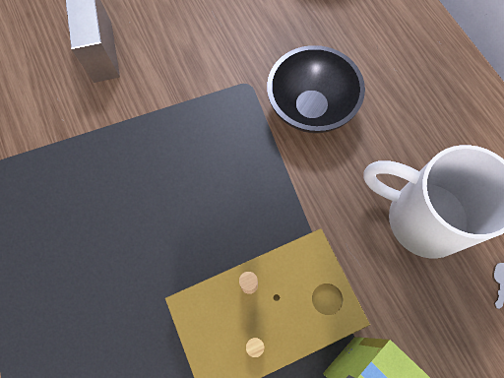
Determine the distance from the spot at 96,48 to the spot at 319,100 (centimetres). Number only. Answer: 21.4
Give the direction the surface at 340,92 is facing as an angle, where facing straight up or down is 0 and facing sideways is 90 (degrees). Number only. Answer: 42
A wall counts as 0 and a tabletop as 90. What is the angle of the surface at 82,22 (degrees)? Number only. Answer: 90
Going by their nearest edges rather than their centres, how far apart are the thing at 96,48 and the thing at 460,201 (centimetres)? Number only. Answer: 25.7
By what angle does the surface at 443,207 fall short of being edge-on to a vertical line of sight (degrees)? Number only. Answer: 90
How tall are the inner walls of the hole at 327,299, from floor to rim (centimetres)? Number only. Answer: 0.5
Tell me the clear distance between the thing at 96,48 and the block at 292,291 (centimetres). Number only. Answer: 22.9
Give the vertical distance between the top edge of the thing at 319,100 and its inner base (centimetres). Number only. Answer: 3.2
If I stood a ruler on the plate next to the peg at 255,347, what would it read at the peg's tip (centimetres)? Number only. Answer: 1.4
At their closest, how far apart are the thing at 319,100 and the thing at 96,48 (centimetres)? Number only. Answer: 15.2
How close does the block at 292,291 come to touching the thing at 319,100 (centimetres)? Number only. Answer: 8.8
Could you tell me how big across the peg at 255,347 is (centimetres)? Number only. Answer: 1.3
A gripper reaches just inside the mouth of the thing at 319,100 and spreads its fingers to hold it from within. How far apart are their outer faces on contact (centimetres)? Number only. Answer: 8.0
